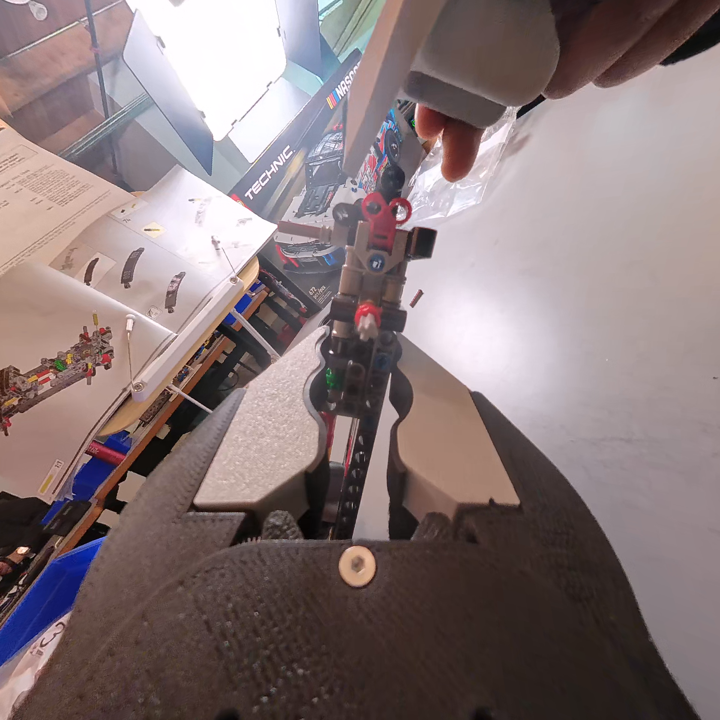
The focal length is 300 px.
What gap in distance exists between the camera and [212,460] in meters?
0.07

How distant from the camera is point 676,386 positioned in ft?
0.46

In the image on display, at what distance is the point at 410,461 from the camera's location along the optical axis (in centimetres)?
7.3

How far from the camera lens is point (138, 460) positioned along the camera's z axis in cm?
144.4

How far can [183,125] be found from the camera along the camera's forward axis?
47.3 cm

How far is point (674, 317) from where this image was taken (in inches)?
6.26

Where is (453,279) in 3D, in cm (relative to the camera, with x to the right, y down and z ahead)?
(10.5, -9.1, 33.8)

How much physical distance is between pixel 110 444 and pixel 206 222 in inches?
56.75

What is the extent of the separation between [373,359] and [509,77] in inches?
4.24

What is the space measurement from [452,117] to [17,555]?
2.48 metres

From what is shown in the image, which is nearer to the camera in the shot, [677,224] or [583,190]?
[677,224]

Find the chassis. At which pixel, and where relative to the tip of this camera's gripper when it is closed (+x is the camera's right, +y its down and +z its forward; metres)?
(370, 280), offset (0.004, -0.013, -0.048)

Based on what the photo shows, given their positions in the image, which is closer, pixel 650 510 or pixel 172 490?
pixel 172 490

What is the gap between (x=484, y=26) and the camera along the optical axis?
0.10m

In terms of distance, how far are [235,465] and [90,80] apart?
535.3cm

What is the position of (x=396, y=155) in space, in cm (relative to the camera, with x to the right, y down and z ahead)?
(7.3, -40.4, 59.8)

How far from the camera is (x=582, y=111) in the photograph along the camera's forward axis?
371 mm

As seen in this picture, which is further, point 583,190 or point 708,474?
point 583,190
